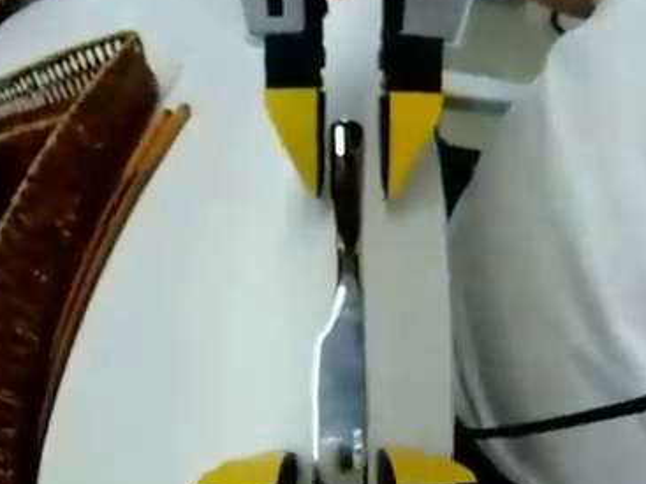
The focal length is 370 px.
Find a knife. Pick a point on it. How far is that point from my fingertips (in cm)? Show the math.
Where the fingertips would meet: at (307, 437), depth ≈ 12.4 cm
Knife: at (340, 349), depth ≈ 13.7 cm
Forward = object depth − fingertip depth = 13.7 − 12.4 = 1.3 cm
Right of the fingertips ≈ 1.2 cm
Down from the fingertips ≈ -3.0 cm
Straight-line distance = √(forward² + right² + down²) = √(1.3² + 1.2² + (-3.0)²) = 3.5 cm
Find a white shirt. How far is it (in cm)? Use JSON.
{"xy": [625, 217], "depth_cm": 10.2}
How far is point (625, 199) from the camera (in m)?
0.10
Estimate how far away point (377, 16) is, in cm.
26.3
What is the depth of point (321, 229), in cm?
16.2
